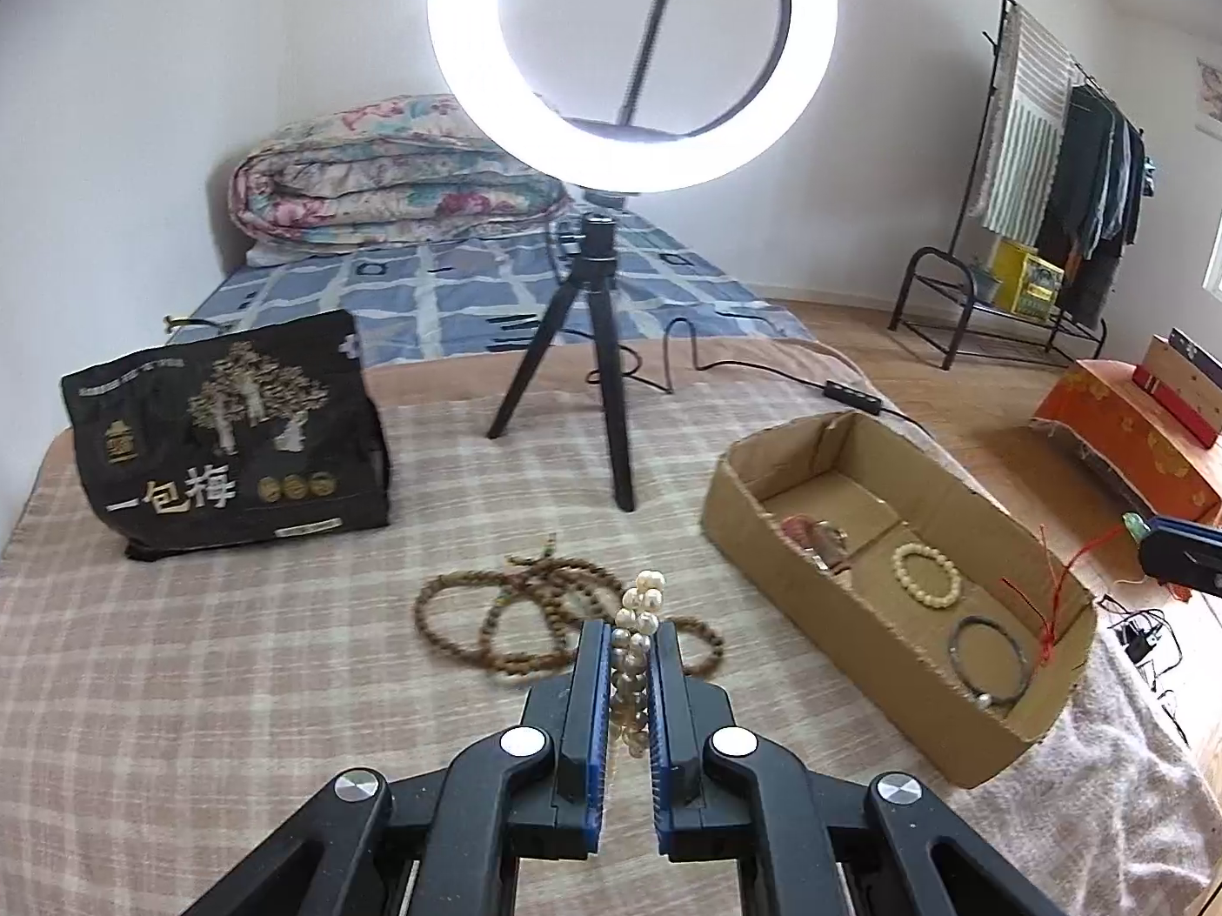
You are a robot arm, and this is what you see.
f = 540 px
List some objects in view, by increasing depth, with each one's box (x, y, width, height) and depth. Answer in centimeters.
black snack bag: [62, 311, 329, 249], 27.8 cm
cardboard box: [702, 412, 394, 376], 42.5 cm
floral folded quilt: [229, 95, 340, 158], 83.7 cm
yellow box: [992, 239, 73, 84], 156.9 cm

